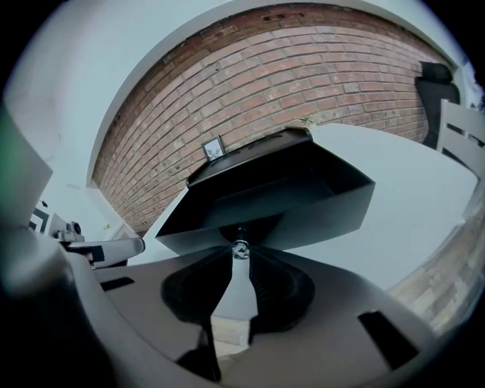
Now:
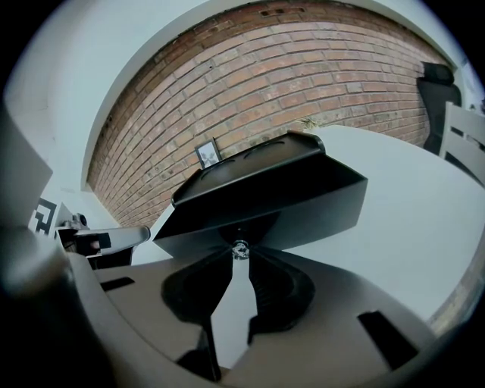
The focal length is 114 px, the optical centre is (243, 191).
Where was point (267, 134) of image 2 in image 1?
[268, 132]
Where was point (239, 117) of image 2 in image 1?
[243, 116]
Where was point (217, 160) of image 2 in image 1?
[221, 154]
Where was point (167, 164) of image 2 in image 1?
[174, 160]
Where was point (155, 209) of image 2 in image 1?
[161, 204]
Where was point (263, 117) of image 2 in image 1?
[265, 116]
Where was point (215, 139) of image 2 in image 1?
[221, 136]
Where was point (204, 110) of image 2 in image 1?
[211, 109]
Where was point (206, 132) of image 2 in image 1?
[212, 130]
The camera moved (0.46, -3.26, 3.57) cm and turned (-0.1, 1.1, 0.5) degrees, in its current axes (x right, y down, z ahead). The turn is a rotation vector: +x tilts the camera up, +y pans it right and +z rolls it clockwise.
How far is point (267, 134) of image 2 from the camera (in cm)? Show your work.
Same point in image 1: (268, 132)
Lens distortion: too large to triangulate
Depth ≈ 47.5 cm
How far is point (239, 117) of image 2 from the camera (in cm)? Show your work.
Same point in image 1: (243, 116)
Lens distortion: too large to triangulate
Depth ≈ 44.4 cm
